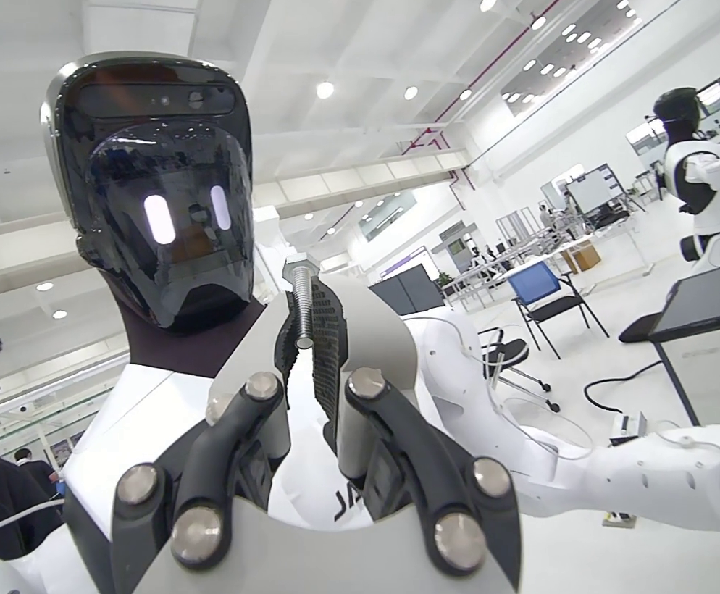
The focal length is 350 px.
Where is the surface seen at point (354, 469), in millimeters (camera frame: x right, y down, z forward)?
(-2, 46, 91)

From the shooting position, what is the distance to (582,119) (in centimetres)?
553.4

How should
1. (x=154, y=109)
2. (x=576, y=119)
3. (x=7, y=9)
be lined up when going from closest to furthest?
(x=154, y=109) < (x=7, y=9) < (x=576, y=119)

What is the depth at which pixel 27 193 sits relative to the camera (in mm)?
3370

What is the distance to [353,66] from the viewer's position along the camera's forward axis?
449.7cm

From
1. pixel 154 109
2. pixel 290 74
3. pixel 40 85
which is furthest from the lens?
pixel 290 74

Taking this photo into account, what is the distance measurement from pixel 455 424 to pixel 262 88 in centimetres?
463.8

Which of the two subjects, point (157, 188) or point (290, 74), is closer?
point (157, 188)

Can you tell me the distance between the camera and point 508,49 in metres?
5.645

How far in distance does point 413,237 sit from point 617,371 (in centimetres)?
465.8

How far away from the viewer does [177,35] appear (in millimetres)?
3070

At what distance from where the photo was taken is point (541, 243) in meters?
5.002

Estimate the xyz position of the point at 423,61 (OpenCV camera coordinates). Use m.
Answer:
(0.891, -3.415, 5.048)

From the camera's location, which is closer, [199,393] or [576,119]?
[199,393]

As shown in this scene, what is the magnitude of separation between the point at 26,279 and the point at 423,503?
483.9cm

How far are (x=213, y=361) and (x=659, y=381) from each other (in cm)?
247.8

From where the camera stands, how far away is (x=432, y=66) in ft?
17.154

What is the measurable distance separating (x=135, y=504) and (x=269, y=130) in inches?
208.30

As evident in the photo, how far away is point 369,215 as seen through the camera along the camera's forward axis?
6789mm

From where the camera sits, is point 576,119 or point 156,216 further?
point 576,119

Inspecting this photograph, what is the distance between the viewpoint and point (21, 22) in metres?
2.304

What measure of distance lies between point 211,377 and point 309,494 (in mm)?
112

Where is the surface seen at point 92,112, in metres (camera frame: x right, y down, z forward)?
(-0.176, -0.121, 0.209)
